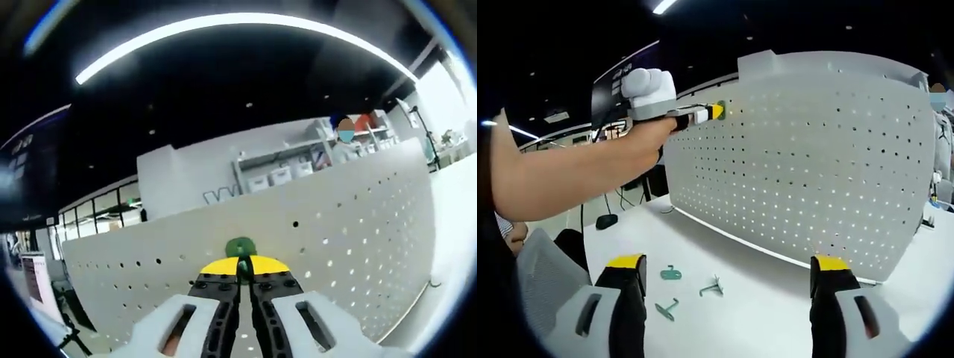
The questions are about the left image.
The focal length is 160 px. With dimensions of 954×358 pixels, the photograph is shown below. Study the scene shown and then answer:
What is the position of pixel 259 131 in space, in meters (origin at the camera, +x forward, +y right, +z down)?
(2.929, 0.362, -0.992)

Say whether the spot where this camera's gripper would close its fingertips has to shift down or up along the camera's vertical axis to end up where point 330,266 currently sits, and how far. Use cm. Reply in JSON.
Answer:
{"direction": "down", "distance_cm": 3.1}

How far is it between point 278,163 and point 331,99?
1.81 m

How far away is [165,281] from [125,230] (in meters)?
0.06

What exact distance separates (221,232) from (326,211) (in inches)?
3.81

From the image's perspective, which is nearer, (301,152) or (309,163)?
(309,163)

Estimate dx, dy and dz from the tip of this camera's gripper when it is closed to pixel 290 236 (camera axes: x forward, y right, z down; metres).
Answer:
(0.001, 0.045, -0.004)

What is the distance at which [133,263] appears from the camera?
0.11m

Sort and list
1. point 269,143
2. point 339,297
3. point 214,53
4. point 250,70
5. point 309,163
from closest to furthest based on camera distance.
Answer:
point 339,297, point 214,53, point 250,70, point 309,163, point 269,143

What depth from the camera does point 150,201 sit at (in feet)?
7.73

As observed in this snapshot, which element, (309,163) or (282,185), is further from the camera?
(309,163)

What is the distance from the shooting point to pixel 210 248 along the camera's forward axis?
0.399 feet

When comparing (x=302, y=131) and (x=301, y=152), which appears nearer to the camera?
(x=301, y=152)

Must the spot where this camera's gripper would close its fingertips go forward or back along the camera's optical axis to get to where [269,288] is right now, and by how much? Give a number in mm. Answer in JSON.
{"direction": "back", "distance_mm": 62}

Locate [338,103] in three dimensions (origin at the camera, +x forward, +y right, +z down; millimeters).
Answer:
(2651, 2130, -1722)

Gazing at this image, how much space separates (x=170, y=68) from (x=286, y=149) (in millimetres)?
1964

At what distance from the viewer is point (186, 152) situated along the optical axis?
2.80 meters

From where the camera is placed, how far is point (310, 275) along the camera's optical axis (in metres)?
0.12

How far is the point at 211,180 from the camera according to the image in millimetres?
2686

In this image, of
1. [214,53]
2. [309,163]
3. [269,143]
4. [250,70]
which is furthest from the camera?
[269,143]

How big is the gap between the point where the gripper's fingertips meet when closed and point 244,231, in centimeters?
1.2

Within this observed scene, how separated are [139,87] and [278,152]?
2.16 m

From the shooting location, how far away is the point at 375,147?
2.34m

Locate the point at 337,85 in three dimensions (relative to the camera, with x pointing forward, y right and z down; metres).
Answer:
(2.166, 1.843, -1.841)

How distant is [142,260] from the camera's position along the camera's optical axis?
116 mm

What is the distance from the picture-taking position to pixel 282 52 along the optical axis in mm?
1474

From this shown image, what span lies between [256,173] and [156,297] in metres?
2.62
